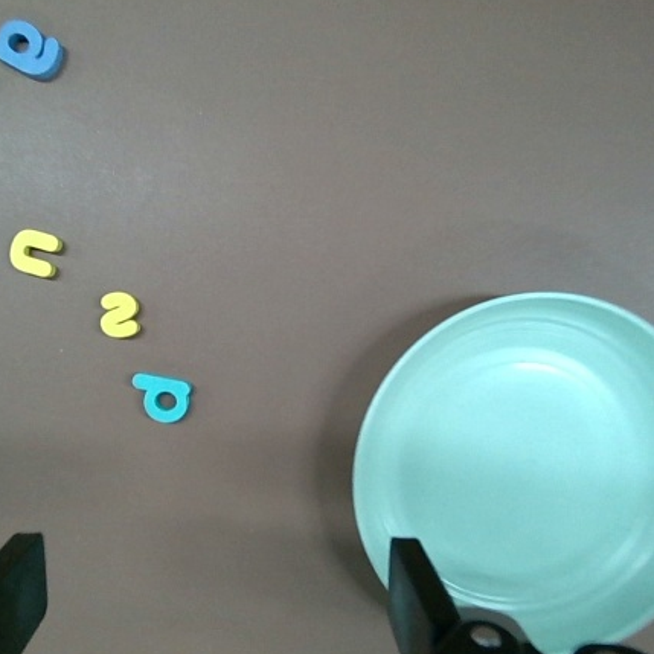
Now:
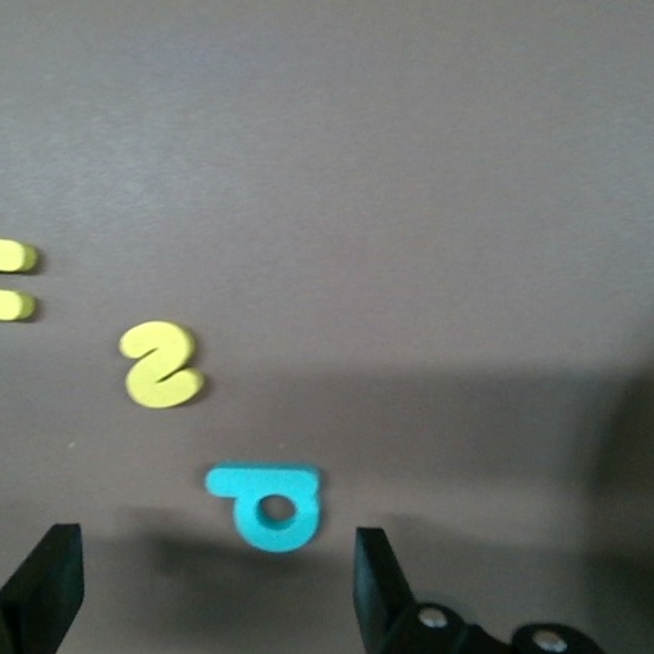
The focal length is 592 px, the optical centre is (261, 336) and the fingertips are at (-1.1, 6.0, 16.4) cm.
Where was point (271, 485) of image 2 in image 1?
[165, 387]
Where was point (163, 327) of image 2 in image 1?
[125, 295]
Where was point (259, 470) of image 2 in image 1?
[161, 378]
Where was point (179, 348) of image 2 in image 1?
[131, 308]
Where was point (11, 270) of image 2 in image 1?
[48, 251]
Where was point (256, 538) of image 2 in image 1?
[153, 413]
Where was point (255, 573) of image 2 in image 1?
[148, 432]
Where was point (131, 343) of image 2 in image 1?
[106, 302]
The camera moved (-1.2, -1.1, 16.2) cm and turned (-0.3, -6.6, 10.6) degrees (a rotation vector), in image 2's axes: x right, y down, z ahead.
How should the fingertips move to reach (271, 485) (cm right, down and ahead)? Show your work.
In image 1: (165, 387)
Lens distortion: small
Without the rotation = (165, 387) rotated by (0.3, 6.6, -10.6) degrees = (244, 394)
Shift in y = 394 − 485 = -91 px
Pixels from centre = 394 − 336 = 58 px
Depth = (focal length × move down − pixels from centre × move ahead) ÷ shift = (592 × (-1.1) − 58 × 16.2) ÷ (-91) = (-651.2 − 939.6) ÷ (-91) = -1590.8 ÷ (-91) = 17.5 cm
Right of the camera = (x − centre x) × depth ÷ focal length = (271 − 261) × 17.5 ÷ 592 = 0.3 cm
Down from the camera = (y − centre y) × depth ÷ focal length = (485 − 336) × 17.5 ÷ 592 = 4.4 cm
Offset = (right, down, depth) − fingertips = (0.3, 4.4, 17.5) − (-1.1, 6.0, 16.4) = (1.4, -1.6, 1.1) cm
Would closing now pinch that exact spot? maybe
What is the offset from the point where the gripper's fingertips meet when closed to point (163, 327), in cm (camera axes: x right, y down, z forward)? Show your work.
In image 1: (125, 295)
Lens distortion: small
Without the rotation = (125, 295) rotated by (0.3, 6.6, -10.6) degrees = (189, 312)
Shift in x = 189 − 163 = 26 px
Pixels from centre = 189 − 261 = -72 px
Depth = (focal length × move right − pixels from centre × move ahead) ÷ shift = (592 × (-1.2) − (-72) × 16.2) ÷ 26 = (-710.4 − (-1166.4)) ÷ 26 = 456 ÷ 26 = 17.5 cm
Right of the camera = (x − centre x) × depth ÷ focal length = (163 − 261) × 17.5 ÷ 592 = -2.9 cm
Down from the camera = (y − centre y) × depth ÷ focal length = (327 − 336) × 17.5 ÷ 592 = -0.3 cm
Offset = (right, down, depth) − fingertips = (-2.9, -0.3, 17.5) − (-1.1, 6.0, 16.4) = (-1.8, -6.3, 1.1) cm
Would closing now pinch that exact spot? no
